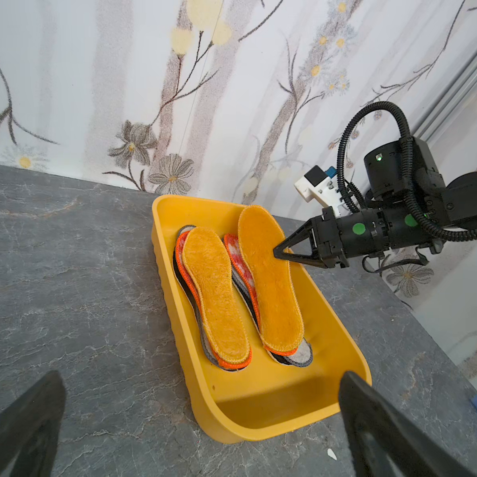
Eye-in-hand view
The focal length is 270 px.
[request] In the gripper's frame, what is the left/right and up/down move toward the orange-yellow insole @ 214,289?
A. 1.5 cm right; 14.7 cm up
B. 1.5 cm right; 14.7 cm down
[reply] B. 1.5 cm right; 14.7 cm down
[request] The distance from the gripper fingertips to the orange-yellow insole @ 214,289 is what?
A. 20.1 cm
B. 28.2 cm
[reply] B. 28.2 cm
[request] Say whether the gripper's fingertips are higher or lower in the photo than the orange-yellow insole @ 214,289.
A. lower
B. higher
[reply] A. lower
